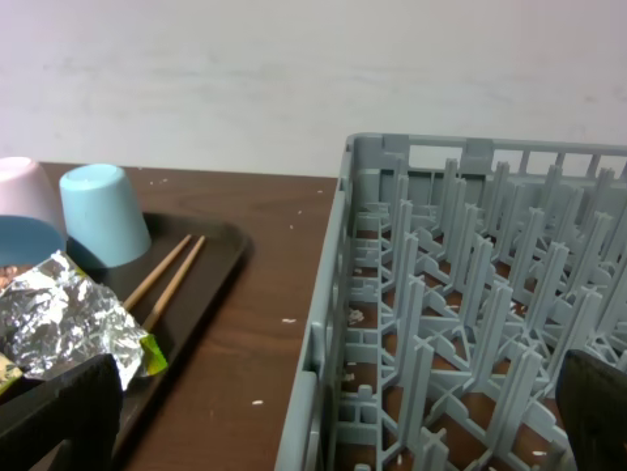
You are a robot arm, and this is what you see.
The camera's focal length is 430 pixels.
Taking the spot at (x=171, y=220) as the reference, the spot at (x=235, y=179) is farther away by 12.3 centimetres.
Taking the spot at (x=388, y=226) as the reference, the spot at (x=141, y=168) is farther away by 19.9 centimetres.
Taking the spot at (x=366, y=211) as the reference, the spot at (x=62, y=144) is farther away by 19.6 centimetres.
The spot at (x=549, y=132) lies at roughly 53.9 centimetres from the camera.
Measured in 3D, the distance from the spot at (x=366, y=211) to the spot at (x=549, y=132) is 28.8 centimetres.
